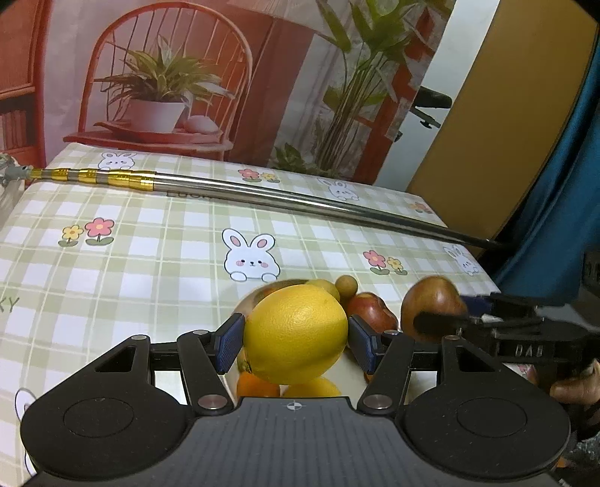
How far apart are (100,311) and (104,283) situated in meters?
0.04

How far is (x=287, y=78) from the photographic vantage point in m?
0.60

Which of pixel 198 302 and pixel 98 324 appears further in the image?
pixel 198 302

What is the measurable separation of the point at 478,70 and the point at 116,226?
879mm

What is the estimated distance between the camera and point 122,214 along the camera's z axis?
1.062ft

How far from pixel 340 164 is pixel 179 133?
48.2 cm

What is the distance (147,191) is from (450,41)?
4.496 feet

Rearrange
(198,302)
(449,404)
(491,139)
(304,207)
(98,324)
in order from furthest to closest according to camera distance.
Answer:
(491,139)
(304,207)
(198,302)
(98,324)
(449,404)

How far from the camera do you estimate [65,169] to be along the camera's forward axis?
31.6 cm

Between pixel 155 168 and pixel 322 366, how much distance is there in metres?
0.44

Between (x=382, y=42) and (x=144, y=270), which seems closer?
(x=144, y=270)

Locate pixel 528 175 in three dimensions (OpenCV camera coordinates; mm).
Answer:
(627, -208, 529)

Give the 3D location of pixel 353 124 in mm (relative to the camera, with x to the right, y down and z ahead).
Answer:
(172, -375, 744)

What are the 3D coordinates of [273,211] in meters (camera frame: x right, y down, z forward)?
(-0.033, -0.067, 0.445)

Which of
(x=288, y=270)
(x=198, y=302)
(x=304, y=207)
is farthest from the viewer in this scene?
(x=304, y=207)

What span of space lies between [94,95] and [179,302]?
57.8 centimetres

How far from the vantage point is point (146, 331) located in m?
0.23

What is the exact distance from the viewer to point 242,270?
329 millimetres

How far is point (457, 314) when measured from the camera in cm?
18.6

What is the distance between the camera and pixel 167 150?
24.92 inches

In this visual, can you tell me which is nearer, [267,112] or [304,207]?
[304,207]

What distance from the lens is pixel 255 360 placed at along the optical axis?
127mm

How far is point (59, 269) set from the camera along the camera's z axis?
0.748 ft
